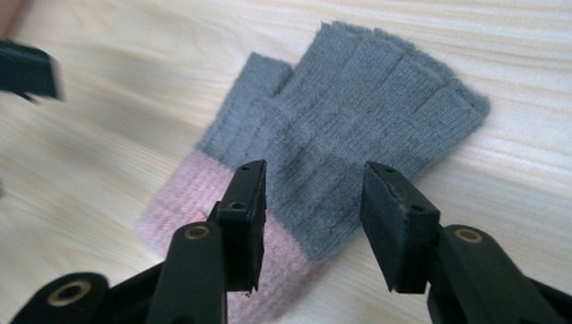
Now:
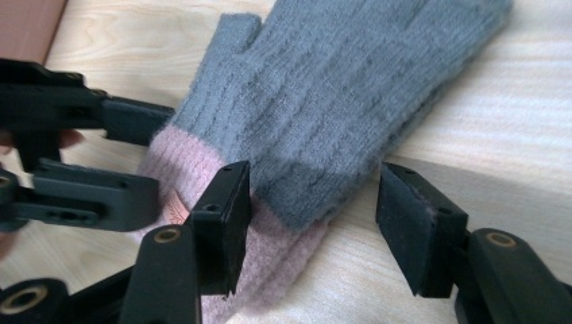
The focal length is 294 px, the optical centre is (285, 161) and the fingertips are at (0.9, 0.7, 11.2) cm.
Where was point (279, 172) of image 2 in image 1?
[305, 213]
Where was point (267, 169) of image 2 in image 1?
[295, 208]
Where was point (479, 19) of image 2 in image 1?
[469, 120]
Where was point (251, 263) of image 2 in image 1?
[270, 283]
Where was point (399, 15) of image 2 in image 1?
[412, 100]
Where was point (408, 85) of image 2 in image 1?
[413, 160]
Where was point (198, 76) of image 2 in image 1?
[228, 108]
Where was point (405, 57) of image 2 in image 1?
[413, 136]
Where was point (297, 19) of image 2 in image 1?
[325, 78]
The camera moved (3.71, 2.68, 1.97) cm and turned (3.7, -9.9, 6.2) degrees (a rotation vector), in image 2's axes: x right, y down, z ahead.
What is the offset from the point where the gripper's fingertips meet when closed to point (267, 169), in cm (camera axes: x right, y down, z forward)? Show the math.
Same point in image 1: (295, 208)
Lens distortion: small
With the camera's turn undone = (295, 208) rotated by (-3.7, 9.9, -6.2) degrees = (353, 225)
Shift in x = 353 - 267 = 86 px
Pixels from centre = 353 - 285 = 68 px
Depth = (focal length * move right - pixels from centre * move ahead) / shift = (294 * 3.71 - 68 * 1.97) / 86 = (1090.74 - 133.96) / 86 = 956.78 / 86 = 11.1 cm
Right of the camera = (x - centre x) * depth / focal length = (267 - 285) * 11.1 / 294 = -0.7 cm
Down from the camera = (y - centre y) * depth / focal length = (169 - 161) * 11.1 / 294 = 0.3 cm
From the fingertips = (right, down, depth) - fingertips = (-0.7, 0.3, 11.1) - (0.9, 0.7, 11.2) = (-1.6, -0.4, -0.1) cm
Between the fingers? yes
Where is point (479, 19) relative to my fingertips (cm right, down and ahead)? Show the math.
Same point in image 1: (469, 120)
Lens distortion: small
With the camera's turn undone = (469, 120) rotated by (-3.7, 9.9, -6.2) degrees = (541, 110)
Shift in y = 110 - 19 = 91 px
Pixels from centre = 110 - 161 = -51 px
Depth = (focal length * move down - pixels from centre * move ahead) / shift = (294 * 2.68 - (-51) * 1.97) / 91 = (787.92 - (-100.47)) / 91 = 888.39 / 91 = 9.8 cm
Right of the camera = (x - centre x) * depth / focal length = (479 - 285) * 9.8 / 294 = 6.5 cm
Down from the camera = (y - centre y) * depth / focal length = (19 - 161) * 9.8 / 294 = -4.7 cm
From the fingertips = (right, down, depth) - fingertips = (6.5, -4.7, 9.8) - (0.9, 0.7, 11.2) = (5.6, -5.4, -1.4) cm
Between the fingers? no
